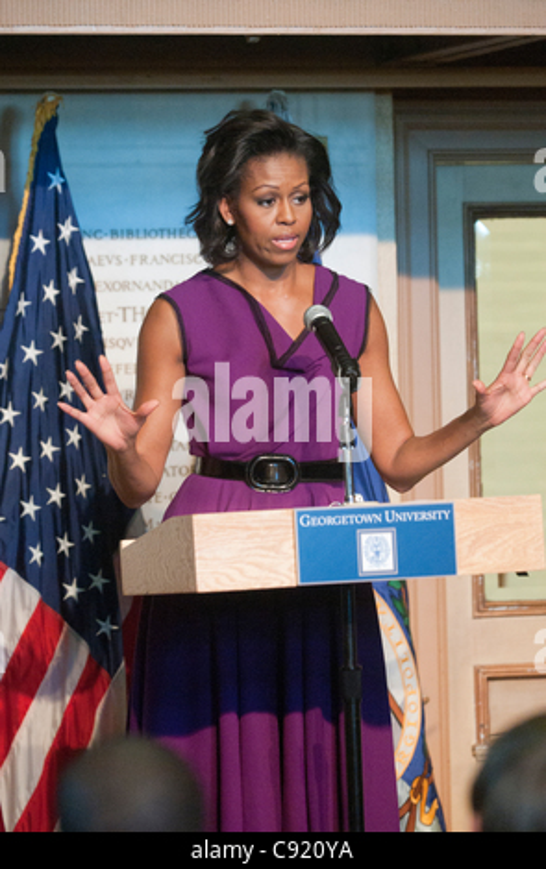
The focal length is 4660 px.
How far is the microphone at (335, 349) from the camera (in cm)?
740.1
